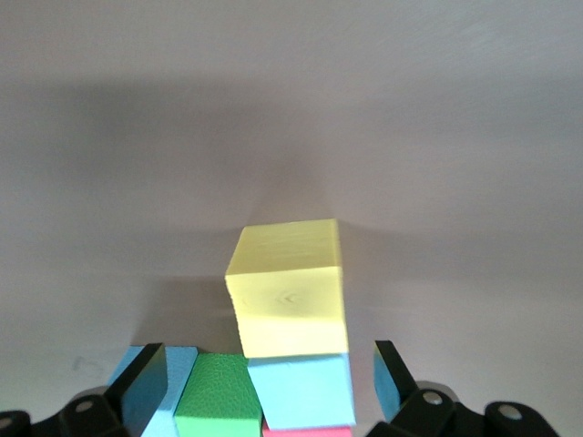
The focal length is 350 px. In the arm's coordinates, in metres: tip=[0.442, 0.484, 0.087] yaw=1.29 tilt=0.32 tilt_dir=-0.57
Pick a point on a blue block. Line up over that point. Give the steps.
Blue block: at (304, 391)
Where the gripper would land: (278, 305)
Error right in the image ≈ 0.014 m
Error up in the image ≈ -0.067 m
Image right, in the arm's axes = (cos(yaw), sin(yaw)) = (cos(1.29), sin(1.29)) = (0.277, 0.961)
Image up, in the arm's axes = (-sin(yaw), cos(yaw)) = (-0.961, 0.277)
Move = error right × image right + error up × image up = 0.014 × (0.277, 0.961) + (-0.067) × (-0.961, 0.277) = (0.068, -0.005) m
Goal = tip + move = (0.442, 0.484) + (0.068, -0.005) = (0.510, 0.479) m
Distance to move = √(0.068² + (-0.005)²) = 0.068 m
Lined up before the move (within 0.02 m)? 0.068 ≥ 0.02, so no
